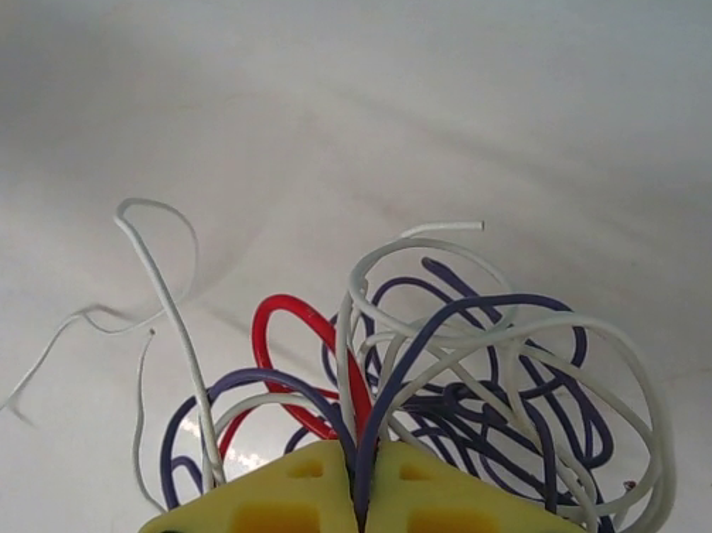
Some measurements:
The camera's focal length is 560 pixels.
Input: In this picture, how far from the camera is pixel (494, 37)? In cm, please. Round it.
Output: About 18 cm.
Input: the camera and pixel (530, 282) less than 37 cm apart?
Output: Yep.
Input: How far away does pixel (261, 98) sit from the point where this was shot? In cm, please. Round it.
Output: About 20 cm.
